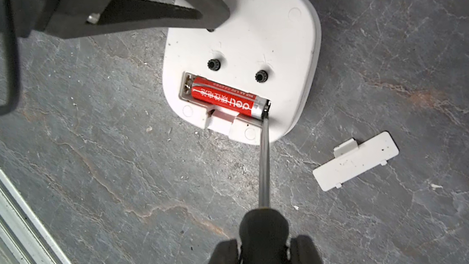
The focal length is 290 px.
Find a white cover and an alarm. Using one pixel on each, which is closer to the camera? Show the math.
White cover: pixel (355, 160), depth: about 19.7 cm
Alarm: pixel (248, 41), depth: about 16.6 cm
Compare the depths: 16.6 < 19.7
Closer to the camera: alarm
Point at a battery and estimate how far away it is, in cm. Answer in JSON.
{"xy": [225, 99], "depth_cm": 17.6}
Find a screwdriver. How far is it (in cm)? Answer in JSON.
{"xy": [263, 224], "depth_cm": 8.4}
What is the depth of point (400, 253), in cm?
20.1
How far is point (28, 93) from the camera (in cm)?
25.9
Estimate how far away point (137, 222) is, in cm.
25.2
